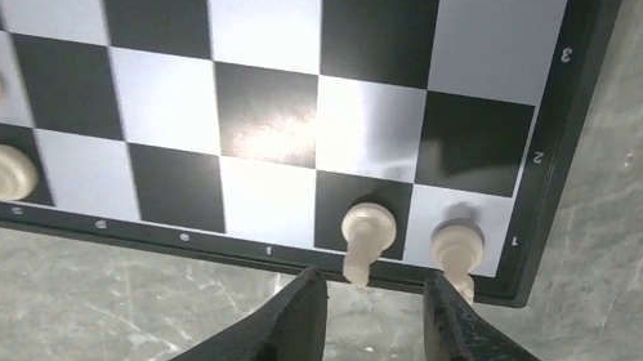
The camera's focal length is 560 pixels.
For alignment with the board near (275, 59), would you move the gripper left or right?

Left

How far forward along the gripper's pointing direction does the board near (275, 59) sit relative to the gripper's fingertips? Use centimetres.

5.4 cm

